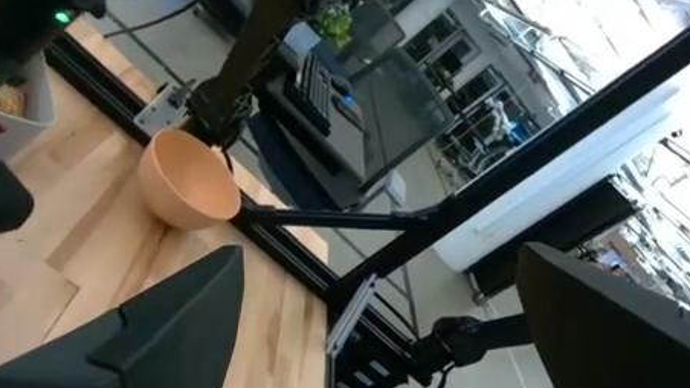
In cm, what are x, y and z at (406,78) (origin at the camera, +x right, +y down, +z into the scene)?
(28.9, -54.1, 230.6)

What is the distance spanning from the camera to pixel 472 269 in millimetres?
5057

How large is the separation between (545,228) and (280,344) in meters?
4.513

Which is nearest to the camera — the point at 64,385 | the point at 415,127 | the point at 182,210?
the point at 64,385

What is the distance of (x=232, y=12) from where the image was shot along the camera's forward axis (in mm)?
1099

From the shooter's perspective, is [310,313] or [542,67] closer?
[310,313]

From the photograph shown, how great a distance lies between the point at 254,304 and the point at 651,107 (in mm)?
4591

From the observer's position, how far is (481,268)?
5.001m

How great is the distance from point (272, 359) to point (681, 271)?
16.600ft

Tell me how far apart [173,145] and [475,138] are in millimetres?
4819

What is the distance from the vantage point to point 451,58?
5.176 metres

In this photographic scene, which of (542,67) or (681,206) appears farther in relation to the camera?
(542,67)

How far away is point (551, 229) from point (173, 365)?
5031 mm

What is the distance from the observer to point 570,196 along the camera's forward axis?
4.603 meters

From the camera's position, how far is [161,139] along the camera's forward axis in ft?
2.145

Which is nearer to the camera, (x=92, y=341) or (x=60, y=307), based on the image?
(x=92, y=341)

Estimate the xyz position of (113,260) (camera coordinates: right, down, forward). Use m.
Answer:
(-0.260, 0.075, 0.553)

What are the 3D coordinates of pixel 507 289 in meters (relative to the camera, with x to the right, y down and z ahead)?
(1.583, 0.928, 4.872)

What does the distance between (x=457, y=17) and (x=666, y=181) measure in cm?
258.7

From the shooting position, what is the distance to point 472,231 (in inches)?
190.81

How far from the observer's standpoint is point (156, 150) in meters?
0.653

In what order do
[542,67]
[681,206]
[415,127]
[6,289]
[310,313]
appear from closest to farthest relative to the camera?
[6,289] < [310,313] < [415,127] < [681,206] < [542,67]

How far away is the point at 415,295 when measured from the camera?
12.178 feet
